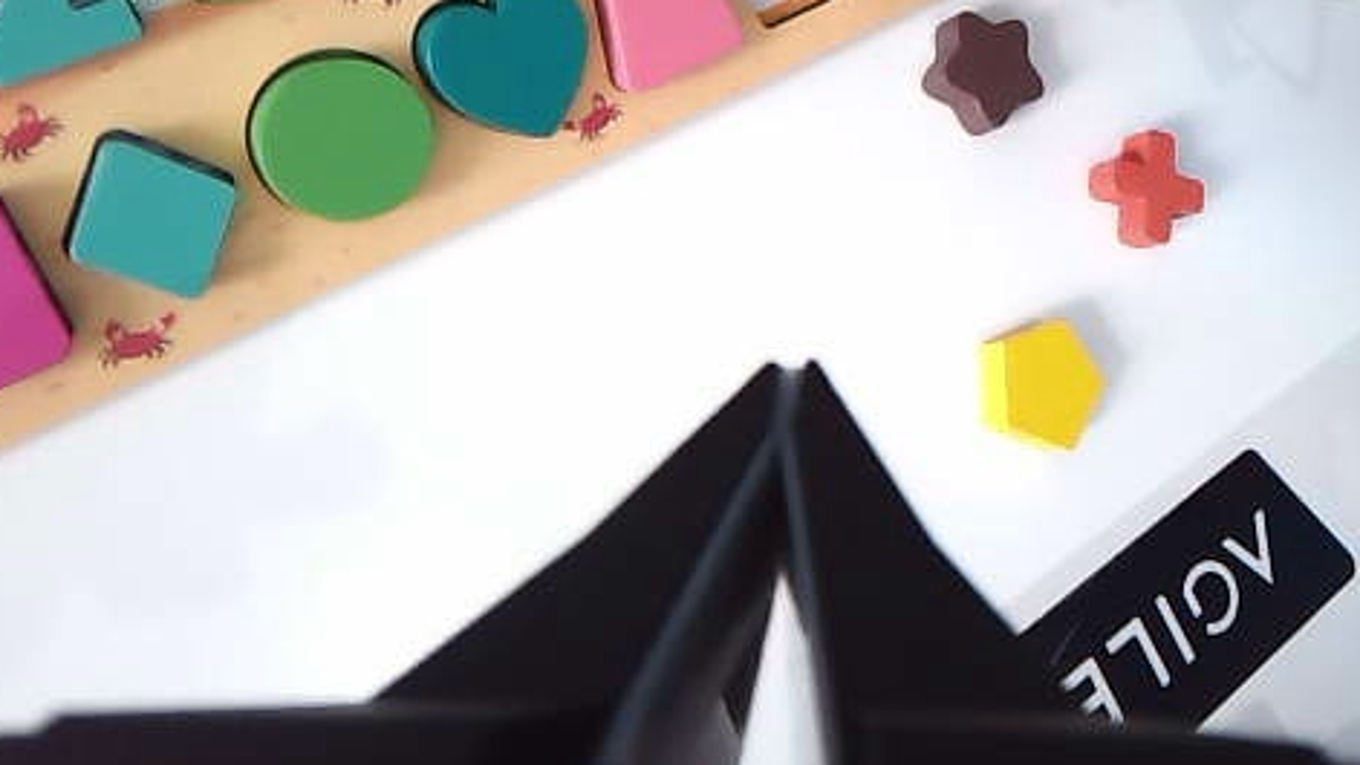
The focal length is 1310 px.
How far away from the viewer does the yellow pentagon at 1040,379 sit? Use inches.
13.0 inches
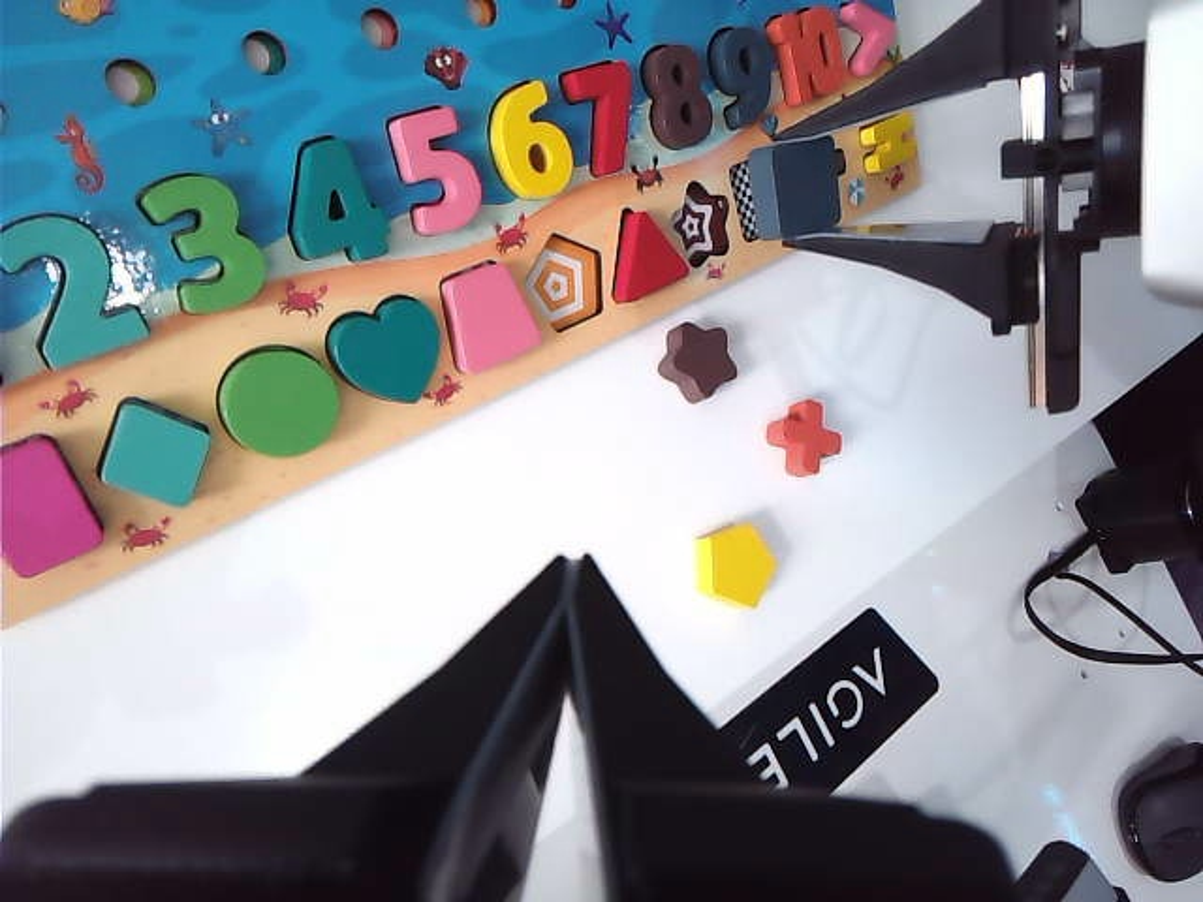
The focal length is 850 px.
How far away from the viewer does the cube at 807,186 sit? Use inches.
11.4 inches
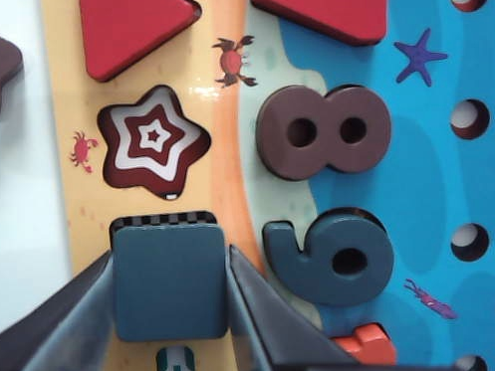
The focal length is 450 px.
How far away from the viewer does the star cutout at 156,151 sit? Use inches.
5.3 inches
